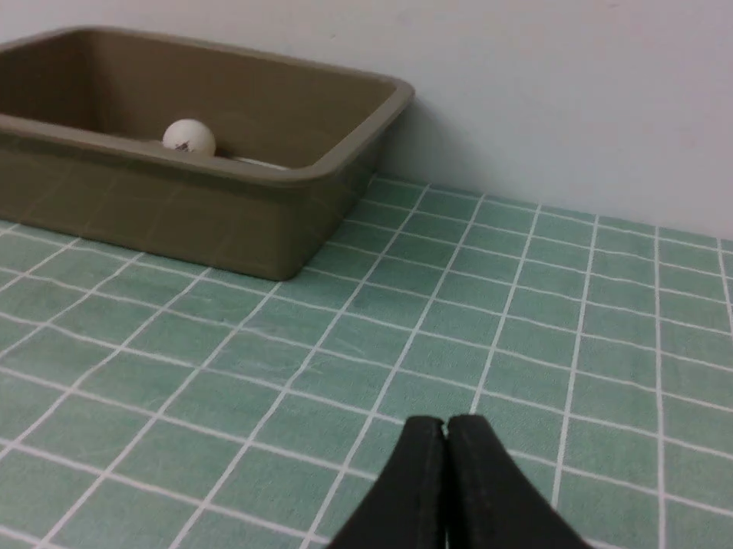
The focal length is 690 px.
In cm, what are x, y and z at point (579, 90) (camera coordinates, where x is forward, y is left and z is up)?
(53.9, -16.7, 14.5)

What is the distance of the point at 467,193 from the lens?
0.59 metres

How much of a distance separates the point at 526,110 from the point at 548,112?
18 mm

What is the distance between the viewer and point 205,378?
0.38 meters

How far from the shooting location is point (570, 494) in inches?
12.75

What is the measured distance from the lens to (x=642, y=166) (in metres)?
0.55

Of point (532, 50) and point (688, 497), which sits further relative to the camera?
point (532, 50)

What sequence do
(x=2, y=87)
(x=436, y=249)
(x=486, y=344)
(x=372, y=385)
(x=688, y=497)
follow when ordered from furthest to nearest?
(x=2, y=87) > (x=436, y=249) > (x=486, y=344) > (x=372, y=385) > (x=688, y=497)

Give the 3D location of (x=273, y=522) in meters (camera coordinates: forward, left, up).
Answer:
(0.306, 0.040, -0.108)

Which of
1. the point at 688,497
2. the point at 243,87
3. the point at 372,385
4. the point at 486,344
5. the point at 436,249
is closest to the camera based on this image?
the point at 688,497

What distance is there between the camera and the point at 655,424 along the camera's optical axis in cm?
36.6

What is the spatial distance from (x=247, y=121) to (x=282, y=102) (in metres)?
0.04

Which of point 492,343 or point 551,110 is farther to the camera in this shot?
point 551,110

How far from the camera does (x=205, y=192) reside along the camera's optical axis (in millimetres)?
420

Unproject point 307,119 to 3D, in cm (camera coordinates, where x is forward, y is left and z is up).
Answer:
(59.4, 4.9, 13.1)

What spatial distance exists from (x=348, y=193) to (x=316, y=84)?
4.64 inches

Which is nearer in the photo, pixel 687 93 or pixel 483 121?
pixel 687 93

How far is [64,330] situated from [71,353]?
0.02 meters

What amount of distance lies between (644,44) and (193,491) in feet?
1.42

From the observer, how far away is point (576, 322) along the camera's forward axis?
440 mm

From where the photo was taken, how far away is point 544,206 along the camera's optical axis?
578 mm

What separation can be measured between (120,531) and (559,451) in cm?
20.7

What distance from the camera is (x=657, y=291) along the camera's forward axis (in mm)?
476
